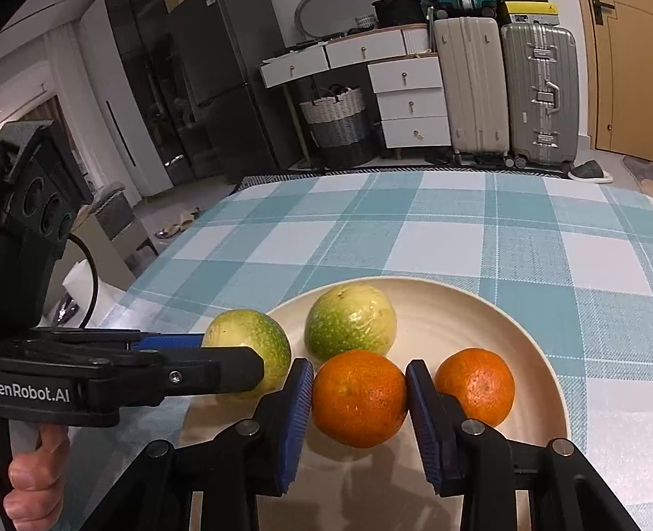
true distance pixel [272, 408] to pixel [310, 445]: 8.5 centimetres
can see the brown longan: NO
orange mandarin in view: YES
